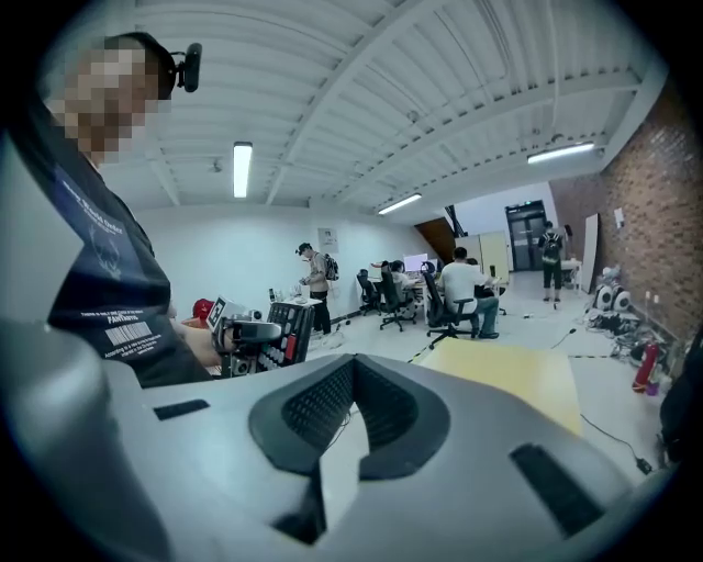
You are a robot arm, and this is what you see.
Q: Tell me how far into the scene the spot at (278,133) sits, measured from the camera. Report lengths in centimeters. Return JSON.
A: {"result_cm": 154.3}
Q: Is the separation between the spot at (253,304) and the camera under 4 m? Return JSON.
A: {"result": true}
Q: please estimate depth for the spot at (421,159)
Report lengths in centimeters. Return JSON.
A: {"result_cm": 245.4}
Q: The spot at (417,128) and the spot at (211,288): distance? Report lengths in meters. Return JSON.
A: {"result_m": 4.130}
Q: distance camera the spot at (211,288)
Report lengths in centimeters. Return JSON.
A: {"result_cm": 245.0}
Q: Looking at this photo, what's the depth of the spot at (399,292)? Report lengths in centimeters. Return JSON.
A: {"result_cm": 277.0}
